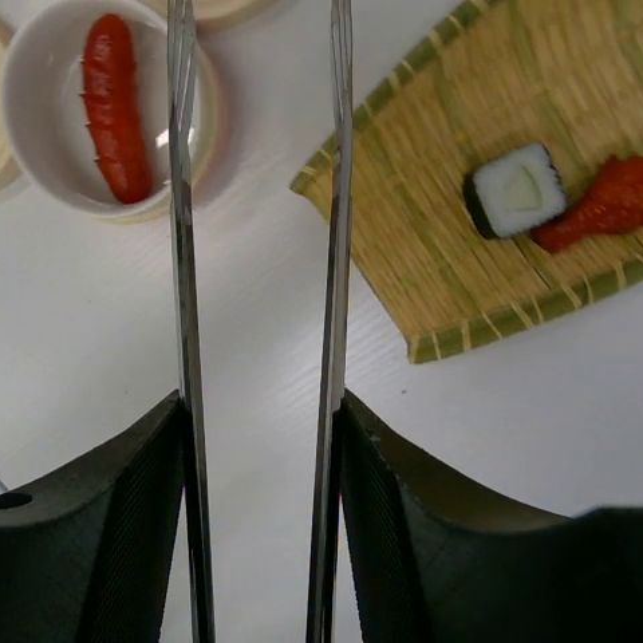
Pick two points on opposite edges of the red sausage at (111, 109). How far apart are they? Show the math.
Physical size ≈ 2.7 cm
Edges: (86, 113), (136, 106)
Size in the image = √((136 − 86)² + (113 − 106)²) = 50 px
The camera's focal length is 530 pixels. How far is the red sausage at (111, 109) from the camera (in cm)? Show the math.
Distance from the camera = focal length × physical size ÷ size in the image = 530 × 2.7 ÷ 50 = 28.6 cm
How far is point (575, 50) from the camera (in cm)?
26.7
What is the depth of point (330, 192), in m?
0.288
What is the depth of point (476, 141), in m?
0.285
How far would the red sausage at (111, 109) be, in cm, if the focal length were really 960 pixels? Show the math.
Distance from the camera = focal length × physical size ÷ size in the image = 960 × 2.7 ÷ 50 = 51.8 cm
